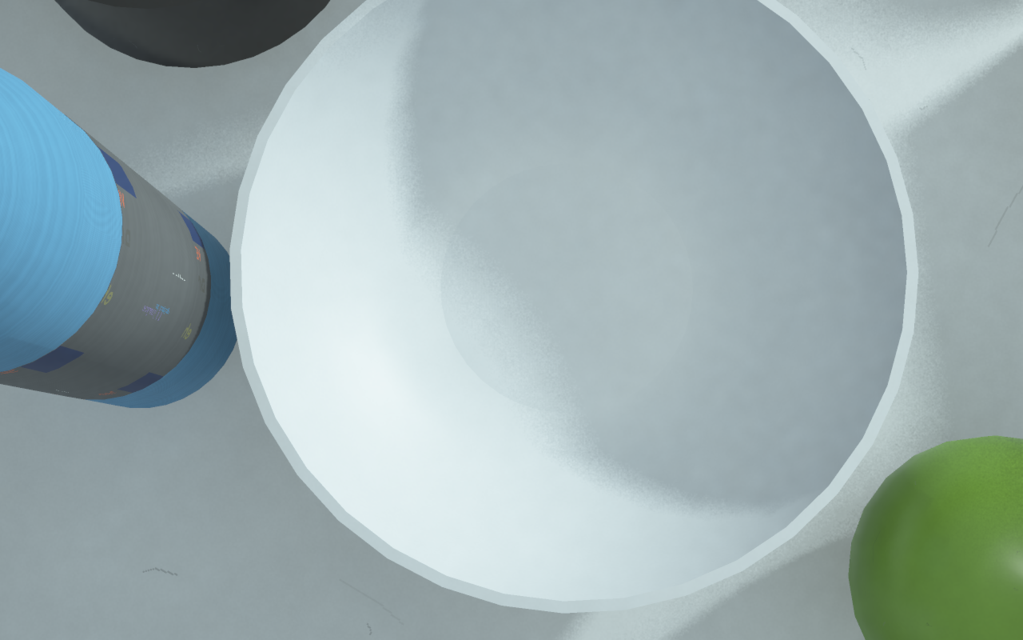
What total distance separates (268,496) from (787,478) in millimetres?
149

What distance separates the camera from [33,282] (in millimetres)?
226

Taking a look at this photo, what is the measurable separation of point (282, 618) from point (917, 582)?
0.579 feet

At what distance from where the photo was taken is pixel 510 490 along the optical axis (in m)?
0.349

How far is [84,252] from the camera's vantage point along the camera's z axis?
0.776 feet

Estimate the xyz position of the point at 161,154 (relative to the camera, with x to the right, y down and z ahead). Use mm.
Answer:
(-107, -51, 376)

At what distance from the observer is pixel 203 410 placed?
1.201ft

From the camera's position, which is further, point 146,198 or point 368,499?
point 368,499

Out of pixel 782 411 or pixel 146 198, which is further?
pixel 782 411

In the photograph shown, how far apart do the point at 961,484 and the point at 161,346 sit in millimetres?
201

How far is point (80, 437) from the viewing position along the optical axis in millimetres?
365

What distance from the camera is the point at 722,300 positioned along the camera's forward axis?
36.5 cm

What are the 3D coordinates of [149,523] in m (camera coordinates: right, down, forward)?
(-0.106, 0.060, 0.362)

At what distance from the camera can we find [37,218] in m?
0.222

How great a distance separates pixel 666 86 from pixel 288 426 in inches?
5.79

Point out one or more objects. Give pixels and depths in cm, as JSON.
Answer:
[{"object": "bowl", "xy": [574, 289], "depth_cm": 36.6}]

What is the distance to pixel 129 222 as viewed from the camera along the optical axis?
0.855 ft

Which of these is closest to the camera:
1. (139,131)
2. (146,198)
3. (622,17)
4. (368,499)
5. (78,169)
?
(78,169)
